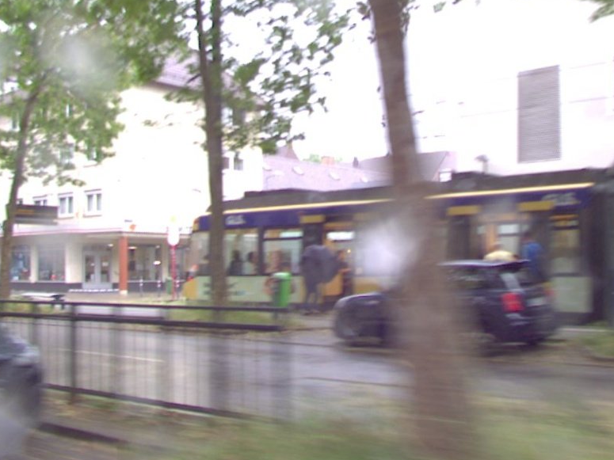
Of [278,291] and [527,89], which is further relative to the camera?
[527,89]

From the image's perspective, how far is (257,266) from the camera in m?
20.8

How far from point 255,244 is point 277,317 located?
449 centimetres

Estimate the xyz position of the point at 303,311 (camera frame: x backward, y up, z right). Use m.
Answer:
(-18.47, -1.87, -0.07)

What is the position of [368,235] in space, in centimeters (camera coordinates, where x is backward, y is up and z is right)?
(-1816, -12, 141)

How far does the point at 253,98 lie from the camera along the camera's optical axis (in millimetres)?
18100

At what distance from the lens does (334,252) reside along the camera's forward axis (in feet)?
59.9

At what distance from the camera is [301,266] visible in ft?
59.9

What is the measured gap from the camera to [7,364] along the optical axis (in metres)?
6.10

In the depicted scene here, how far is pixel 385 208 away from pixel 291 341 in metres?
4.40

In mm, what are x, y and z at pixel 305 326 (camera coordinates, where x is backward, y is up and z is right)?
(-16268, -1938, -17)

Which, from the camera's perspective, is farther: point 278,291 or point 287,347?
point 278,291

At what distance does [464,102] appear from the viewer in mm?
25646

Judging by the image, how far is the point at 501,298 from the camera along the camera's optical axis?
37.7 ft

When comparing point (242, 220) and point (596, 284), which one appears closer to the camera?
point (596, 284)

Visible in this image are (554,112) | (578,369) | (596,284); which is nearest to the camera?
(578,369)

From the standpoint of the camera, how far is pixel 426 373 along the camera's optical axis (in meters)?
10.3

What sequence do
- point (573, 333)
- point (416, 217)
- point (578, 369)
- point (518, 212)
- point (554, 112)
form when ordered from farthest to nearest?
1. point (554, 112)
2. point (416, 217)
3. point (518, 212)
4. point (573, 333)
5. point (578, 369)

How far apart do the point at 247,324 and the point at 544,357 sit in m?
6.43

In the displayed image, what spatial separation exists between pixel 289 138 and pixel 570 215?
721 centimetres

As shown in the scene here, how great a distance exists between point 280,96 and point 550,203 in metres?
6.47

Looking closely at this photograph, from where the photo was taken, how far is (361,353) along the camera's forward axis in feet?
42.7

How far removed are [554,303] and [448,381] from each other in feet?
11.3
